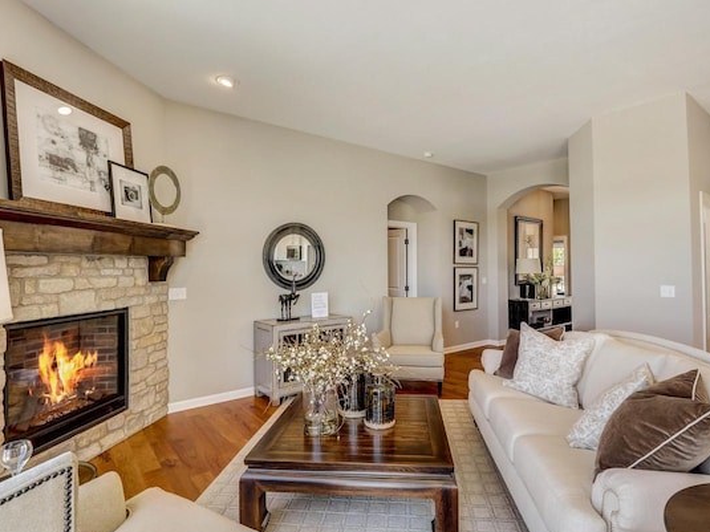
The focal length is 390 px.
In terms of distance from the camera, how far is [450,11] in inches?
90.6

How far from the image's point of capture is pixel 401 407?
2.49 meters

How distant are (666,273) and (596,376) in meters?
1.95

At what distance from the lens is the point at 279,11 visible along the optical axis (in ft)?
7.76

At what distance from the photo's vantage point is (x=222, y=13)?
241 cm

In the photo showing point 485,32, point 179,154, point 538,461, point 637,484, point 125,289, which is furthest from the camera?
point 179,154

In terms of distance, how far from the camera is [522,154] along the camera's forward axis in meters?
5.18

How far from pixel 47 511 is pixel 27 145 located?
237cm

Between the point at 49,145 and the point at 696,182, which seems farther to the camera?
the point at 696,182

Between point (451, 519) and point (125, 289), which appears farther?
point (125, 289)

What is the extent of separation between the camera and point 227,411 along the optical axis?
3.66 metres

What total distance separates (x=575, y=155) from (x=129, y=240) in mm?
4516

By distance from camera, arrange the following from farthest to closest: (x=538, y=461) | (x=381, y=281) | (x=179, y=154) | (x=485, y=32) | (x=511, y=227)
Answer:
(x=511, y=227) → (x=381, y=281) → (x=179, y=154) → (x=485, y=32) → (x=538, y=461)

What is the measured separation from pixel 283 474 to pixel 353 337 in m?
0.79

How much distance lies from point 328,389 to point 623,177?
3542 millimetres

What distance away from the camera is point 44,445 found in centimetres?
254

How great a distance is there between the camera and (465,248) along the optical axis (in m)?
6.11

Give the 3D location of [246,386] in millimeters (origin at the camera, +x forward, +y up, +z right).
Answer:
(4095, -1246, -1111)

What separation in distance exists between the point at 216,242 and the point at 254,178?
78 centimetres

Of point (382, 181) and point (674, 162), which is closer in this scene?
point (674, 162)

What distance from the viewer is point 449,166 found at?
587 centimetres

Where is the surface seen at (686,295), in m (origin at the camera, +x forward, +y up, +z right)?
(3.34, -0.26, 3.01)

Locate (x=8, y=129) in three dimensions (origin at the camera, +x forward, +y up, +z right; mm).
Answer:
(2297, 770, -1939)
